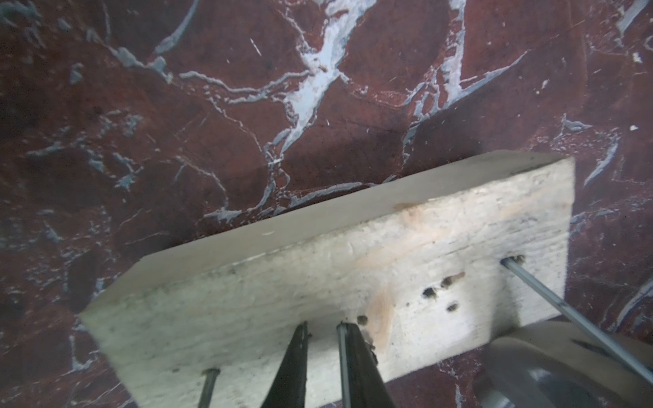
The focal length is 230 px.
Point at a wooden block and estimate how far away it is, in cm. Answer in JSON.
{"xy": [391, 254], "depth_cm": 9.3}
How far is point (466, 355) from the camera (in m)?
0.164
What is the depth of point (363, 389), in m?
0.063
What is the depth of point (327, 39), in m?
0.119
